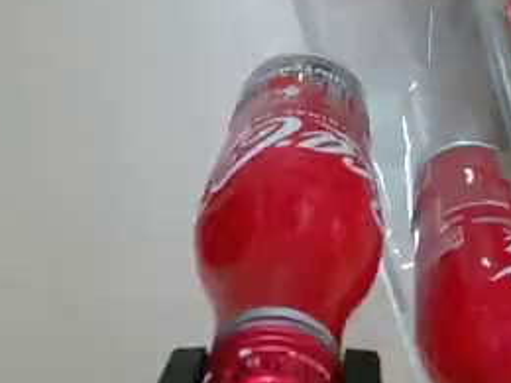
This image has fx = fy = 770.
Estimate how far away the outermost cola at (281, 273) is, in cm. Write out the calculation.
True span ≈ 4.3 cm
Opposite edges: (199, 273), (376, 273)
Apparent span = 376 - 199 = 177 px
Depth = focal length · true span / apparent span = 770 · 4.3 / 177 = 18.7 cm
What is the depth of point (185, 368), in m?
0.138
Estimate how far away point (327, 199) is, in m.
0.191
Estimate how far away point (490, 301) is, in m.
0.230
